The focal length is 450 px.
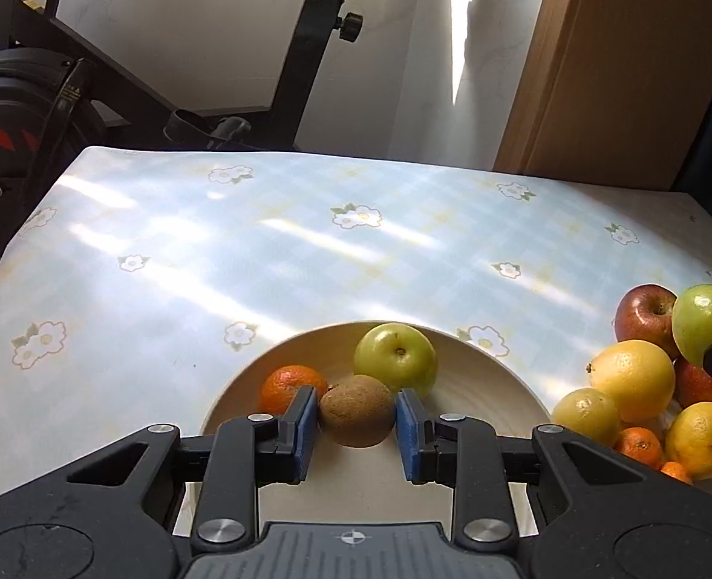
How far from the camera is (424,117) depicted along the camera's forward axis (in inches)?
35.54

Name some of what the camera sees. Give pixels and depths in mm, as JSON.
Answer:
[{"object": "brown fuzzy kiwi", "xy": [357, 411], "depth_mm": 146}, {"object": "cream round plate", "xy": [490, 365], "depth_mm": 262}]

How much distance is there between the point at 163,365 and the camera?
0.260 meters

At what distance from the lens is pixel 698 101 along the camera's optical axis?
487mm

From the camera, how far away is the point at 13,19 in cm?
50.6

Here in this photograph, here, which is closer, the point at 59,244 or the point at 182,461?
the point at 182,461

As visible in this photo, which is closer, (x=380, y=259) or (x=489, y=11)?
(x=380, y=259)

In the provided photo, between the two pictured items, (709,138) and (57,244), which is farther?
(709,138)

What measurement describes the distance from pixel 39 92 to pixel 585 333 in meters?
0.888

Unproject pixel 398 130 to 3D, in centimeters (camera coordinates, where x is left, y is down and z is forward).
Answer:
(-10.7, -40.0, 109.2)

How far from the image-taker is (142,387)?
0.245 meters

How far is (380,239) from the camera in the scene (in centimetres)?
38.0

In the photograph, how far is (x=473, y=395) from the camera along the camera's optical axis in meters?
0.265

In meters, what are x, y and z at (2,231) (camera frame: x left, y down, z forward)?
(0.770, -0.126, 0.755)

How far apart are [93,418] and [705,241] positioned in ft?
2.290

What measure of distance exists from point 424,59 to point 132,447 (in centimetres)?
98.2

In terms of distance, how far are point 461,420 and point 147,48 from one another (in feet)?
3.532

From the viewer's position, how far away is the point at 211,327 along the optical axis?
11.32 inches
